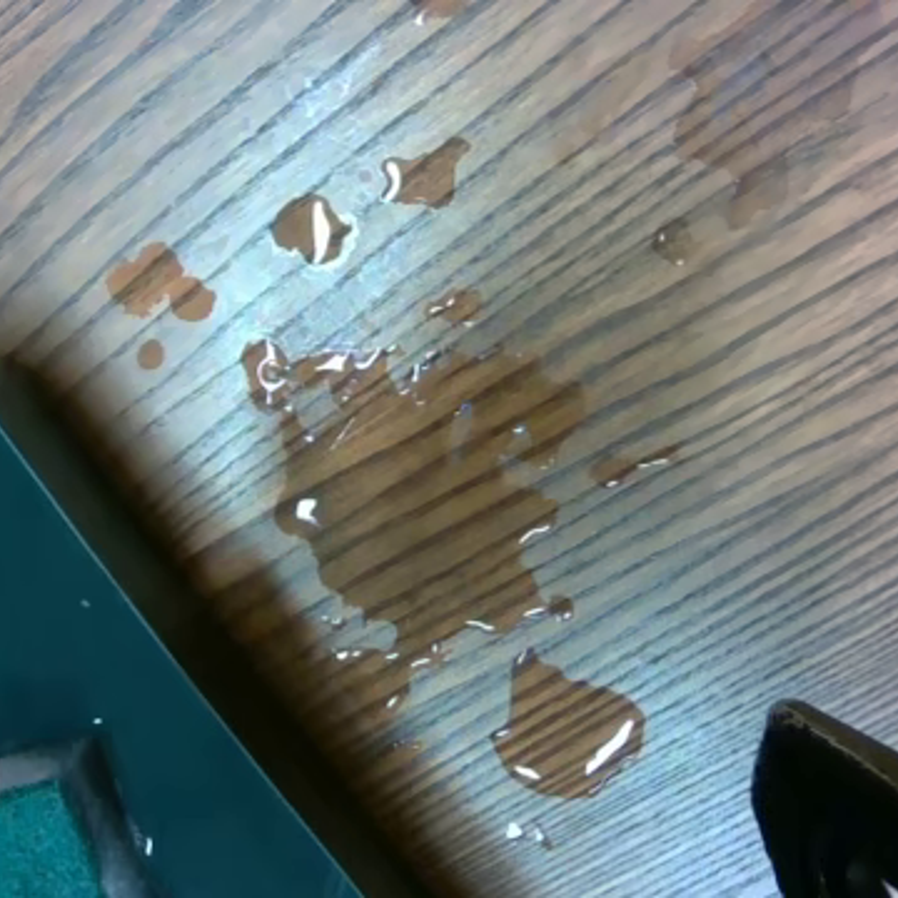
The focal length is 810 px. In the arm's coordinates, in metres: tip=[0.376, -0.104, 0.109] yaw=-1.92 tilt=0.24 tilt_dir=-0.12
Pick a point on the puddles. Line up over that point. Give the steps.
Puddles: pixel (422, 502)
Spot straight below the gripper: (391, 496)
Gap right in the picture ~ 0.008 m
Gap up in the picture ~ -0.001 m
Picture right, in the arm's axes = (cos(yaw), sin(yaw)) = (cos(-1.92), sin(-1.92)) = (-0.342, -0.940)
Picture up, in the arm's axes = (-sin(yaw), cos(yaw)) = (0.940, -0.342)
Move = gap right * picture right + gap up * picture up = 0.008 * (-0.342, -0.940) + (-0.001) * (0.940, -0.342) = (-0.004, -0.007) m
Goal = tip + move = (0.376, -0.104) + (-0.004, -0.007) = (0.372, -0.111) m
Distance to move = sqrt((-0.004)**2 + (-0.007)**2) = 0.008 m
Lined up already (within 0.02 m)? 0.008 < 0.02, so yes
